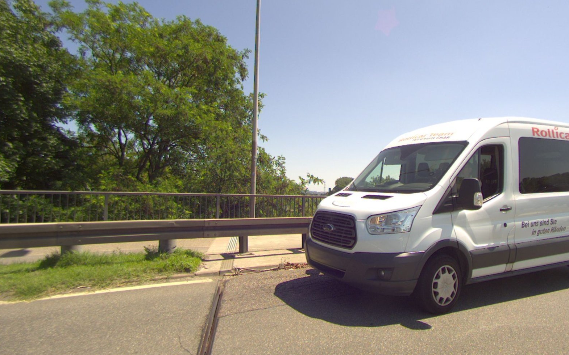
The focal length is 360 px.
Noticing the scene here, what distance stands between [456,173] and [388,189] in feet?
3.29

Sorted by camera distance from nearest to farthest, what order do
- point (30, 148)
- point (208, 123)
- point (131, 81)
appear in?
point (131, 81) < point (208, 123) < point (30, 148)

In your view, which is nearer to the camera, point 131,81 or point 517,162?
point 517,162

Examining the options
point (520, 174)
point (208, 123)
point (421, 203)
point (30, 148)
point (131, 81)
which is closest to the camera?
point (421, 203)

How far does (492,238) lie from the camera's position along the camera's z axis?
173 inches

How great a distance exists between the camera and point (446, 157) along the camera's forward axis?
507 cm

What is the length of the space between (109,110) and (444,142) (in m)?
9.76

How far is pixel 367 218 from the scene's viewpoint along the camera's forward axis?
4.62 metres

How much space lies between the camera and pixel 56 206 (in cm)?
968

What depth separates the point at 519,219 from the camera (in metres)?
4.65

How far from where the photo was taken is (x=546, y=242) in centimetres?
491

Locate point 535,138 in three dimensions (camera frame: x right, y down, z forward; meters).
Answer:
(3.58, -0.53, 4.94)

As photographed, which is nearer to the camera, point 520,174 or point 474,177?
point 474,177

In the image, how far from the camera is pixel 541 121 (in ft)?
16.5

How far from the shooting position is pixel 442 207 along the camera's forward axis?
4.11 m

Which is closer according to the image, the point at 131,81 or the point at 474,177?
the point at 474,177

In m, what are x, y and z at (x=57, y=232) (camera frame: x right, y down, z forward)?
(-3.11, 0.73, 5.03)

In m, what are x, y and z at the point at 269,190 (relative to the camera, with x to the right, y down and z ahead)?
(-0.49, 0.41, 11.65)

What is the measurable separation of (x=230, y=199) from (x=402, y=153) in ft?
25.5

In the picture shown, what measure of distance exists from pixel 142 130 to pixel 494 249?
10766 millimetres

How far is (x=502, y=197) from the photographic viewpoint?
466 cm

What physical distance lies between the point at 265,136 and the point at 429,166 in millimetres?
9555

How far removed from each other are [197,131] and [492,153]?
11.0m
